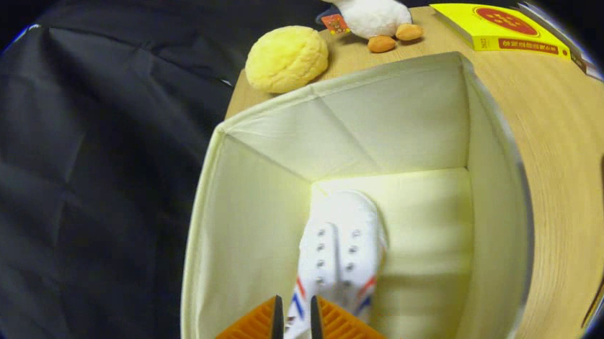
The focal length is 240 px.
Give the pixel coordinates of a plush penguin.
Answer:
[364, 4]

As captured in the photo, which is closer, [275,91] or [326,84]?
[326,84]

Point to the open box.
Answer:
[494, 173]

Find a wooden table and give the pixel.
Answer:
(558, 152)

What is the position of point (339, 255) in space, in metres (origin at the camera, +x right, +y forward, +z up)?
(0.039, 0.227, -0.101)

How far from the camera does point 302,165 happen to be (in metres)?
0.271

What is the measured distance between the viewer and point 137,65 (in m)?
0.699

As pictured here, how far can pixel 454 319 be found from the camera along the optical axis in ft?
0.523

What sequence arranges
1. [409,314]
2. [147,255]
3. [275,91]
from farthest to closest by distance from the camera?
1. [147,255]
2. [275,91]
3. [409,314]

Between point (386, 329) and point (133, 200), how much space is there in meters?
0.871

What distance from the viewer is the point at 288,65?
39.2 centimetres

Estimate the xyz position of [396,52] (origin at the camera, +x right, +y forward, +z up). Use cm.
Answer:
(17.1, 35.8, 25.3)

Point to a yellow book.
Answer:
[497, 28]

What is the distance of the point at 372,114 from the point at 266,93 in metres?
0.415

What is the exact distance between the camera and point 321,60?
0.400m

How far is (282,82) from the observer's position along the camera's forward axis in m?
0.422

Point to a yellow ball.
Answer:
(287, 59)

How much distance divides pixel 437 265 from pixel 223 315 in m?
0.221

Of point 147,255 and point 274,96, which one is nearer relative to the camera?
point 274,96

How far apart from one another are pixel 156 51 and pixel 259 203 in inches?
37.56

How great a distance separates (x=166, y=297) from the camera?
0.645 metres

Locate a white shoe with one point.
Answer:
[342, 245]

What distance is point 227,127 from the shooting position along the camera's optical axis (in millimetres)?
210
